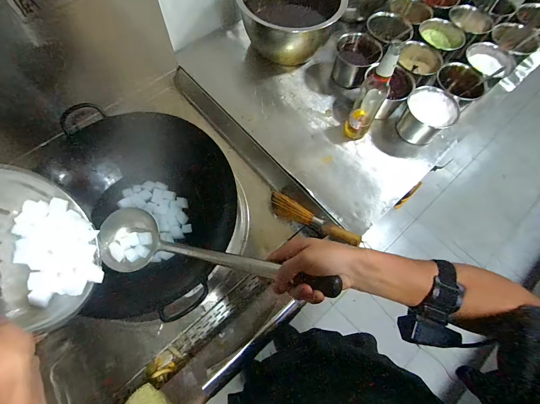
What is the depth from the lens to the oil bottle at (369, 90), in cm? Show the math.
Opposite edges: (396, 41), (352, 140)
Physical size parallel to the image plane ≈ 25.3 cm
Size in the image = √((396 − 352)² + (140 − 41)²) = 108 px
Focal length ≈ 280 px
Distance = focal length × physical size / size in the image = 280 × 25.3 / 108 = 65.6 cm
